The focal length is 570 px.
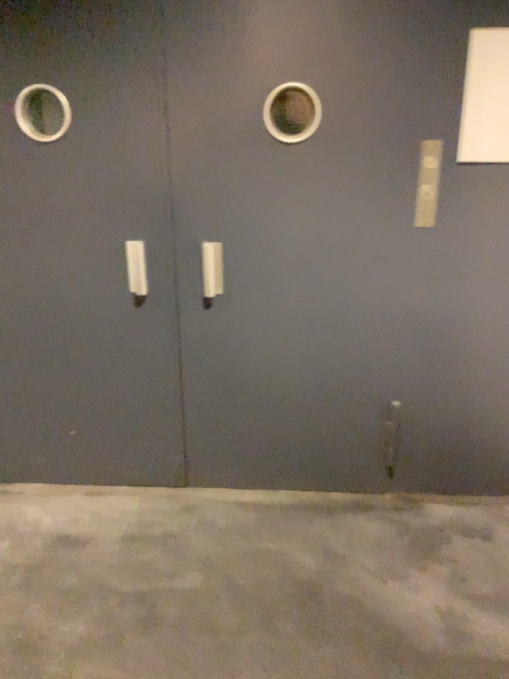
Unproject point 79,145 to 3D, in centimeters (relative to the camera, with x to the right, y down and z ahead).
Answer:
(-63, -68, 207)

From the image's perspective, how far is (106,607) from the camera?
6.21 feet

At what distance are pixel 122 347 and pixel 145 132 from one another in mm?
848

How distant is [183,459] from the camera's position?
2.51 m

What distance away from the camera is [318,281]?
2.20 meters

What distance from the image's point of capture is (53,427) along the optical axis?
2.49 meters

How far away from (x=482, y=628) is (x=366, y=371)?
3.20 feet

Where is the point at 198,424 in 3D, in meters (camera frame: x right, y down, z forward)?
(-0.23, 0.40, 2.45)

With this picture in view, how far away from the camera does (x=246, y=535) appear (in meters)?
2.22

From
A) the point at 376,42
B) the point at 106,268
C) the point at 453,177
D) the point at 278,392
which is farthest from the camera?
the point at 278,392

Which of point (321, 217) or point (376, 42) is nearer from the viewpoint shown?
point (376, 42)

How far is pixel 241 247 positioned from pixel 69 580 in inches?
53.4

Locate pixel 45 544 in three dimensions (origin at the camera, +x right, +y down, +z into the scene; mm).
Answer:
(-800, 813, 2186)

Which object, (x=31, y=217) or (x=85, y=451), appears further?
(x=85, y=451)

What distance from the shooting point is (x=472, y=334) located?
2250 millimetres

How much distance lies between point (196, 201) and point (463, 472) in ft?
5.29

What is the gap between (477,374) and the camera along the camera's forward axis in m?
2.31

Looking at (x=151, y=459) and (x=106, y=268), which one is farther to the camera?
(x=151, y=459)

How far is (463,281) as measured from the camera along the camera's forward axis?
2.18 m

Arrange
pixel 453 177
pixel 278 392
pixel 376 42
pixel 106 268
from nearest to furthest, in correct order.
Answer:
1. pixel 376 42
2. pixel 453 177
3. pixel 106 268
4. pixel 278 392

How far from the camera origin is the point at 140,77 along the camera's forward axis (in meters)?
1.98

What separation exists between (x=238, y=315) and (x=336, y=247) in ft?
1.54

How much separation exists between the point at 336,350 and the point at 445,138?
0.88 metres
